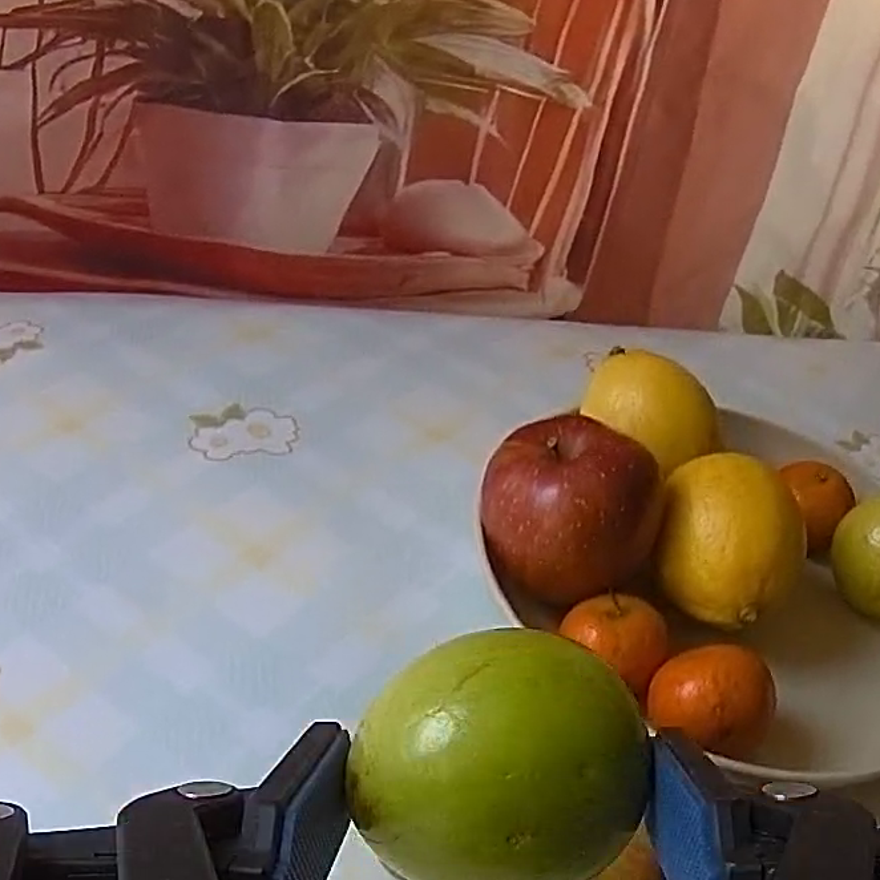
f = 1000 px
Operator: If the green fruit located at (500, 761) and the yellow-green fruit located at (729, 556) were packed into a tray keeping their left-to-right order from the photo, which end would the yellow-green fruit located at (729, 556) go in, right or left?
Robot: right
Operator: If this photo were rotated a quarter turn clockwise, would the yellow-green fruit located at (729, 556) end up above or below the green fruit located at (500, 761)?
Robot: below
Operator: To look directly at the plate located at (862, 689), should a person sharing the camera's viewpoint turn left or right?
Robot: right
